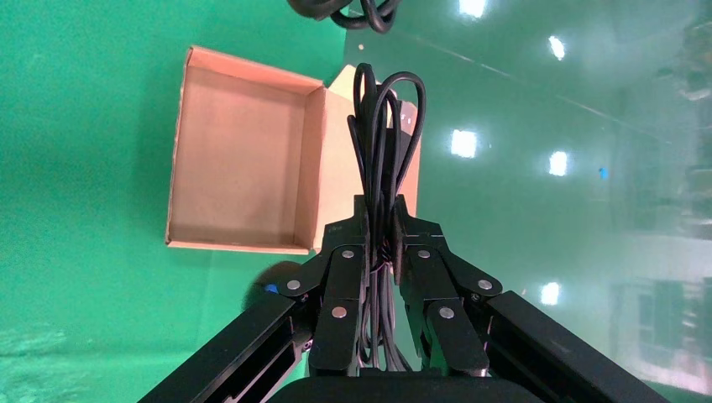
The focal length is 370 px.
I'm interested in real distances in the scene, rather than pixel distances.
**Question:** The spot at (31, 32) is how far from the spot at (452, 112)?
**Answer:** 119.3 cm

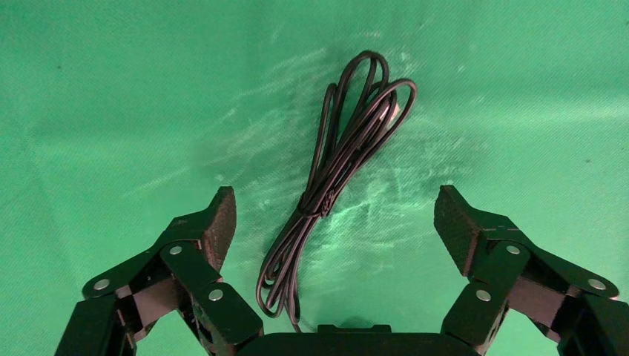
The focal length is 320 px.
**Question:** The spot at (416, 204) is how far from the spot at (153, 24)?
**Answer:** 16.7 cm

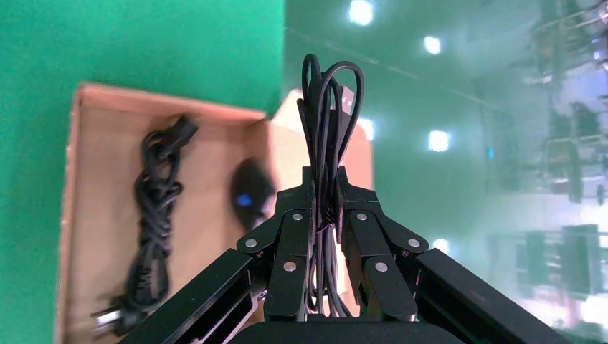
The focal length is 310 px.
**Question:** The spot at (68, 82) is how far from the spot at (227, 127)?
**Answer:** 15.5 cm

